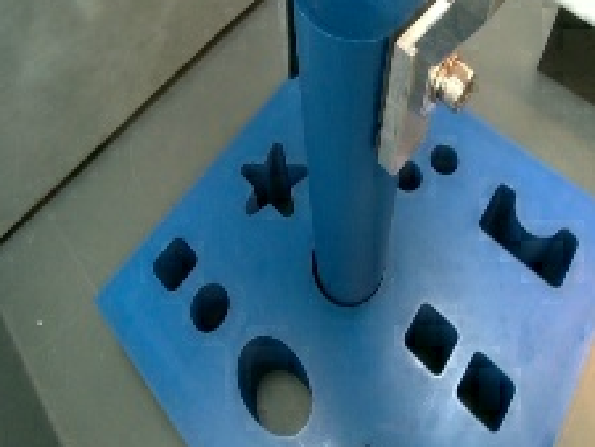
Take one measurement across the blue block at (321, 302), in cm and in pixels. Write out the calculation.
True size ~ 24.2 cm
Edges: (152, 238), (570, 397)
Apparent size = sqrt((570 - 152)**2 + (397 - 238)**2) = 447 px
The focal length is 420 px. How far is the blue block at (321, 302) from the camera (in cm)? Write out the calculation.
Depth = focal length * true size / apparent size = 420 * 24.2 / 447 = 22.7 cm
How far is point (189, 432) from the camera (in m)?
0.208
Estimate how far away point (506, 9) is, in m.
0.401
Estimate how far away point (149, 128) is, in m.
0.366
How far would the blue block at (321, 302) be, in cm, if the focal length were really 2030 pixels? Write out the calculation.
Depth = focal length * true size / apparent size = 2030 * 24.2 / 447 = 109.9 cm
